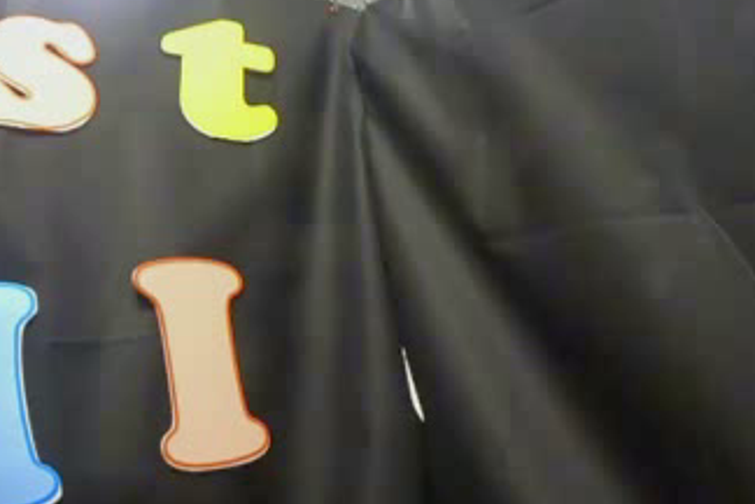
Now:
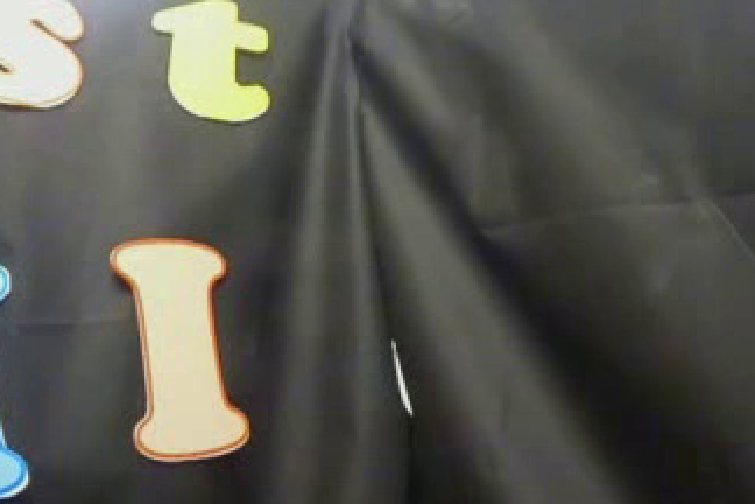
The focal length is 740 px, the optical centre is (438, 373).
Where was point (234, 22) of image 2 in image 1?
[240, 43]
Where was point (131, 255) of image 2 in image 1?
[152, 274]
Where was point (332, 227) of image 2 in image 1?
[341, 242]
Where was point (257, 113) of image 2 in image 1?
[266, 132]
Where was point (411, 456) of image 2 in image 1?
[424, 460]
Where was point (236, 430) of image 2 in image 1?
[257, 440]
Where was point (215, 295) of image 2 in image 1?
[232, 310]
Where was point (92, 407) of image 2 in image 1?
[120, 421]
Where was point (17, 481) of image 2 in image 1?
[51, 494]
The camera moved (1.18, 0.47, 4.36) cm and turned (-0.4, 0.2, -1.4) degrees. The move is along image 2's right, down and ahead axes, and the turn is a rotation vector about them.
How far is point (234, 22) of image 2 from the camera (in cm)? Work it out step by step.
Same point in image 1: (240, 43)
Lens distortion: too large to triangulate
Estimated depth ≈ 105.4 cm
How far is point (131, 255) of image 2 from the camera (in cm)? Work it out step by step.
Same point in image 1: (152, 274)
Lens distortion: too large to triangulate
Estimated depth ≈ 88.6 cm
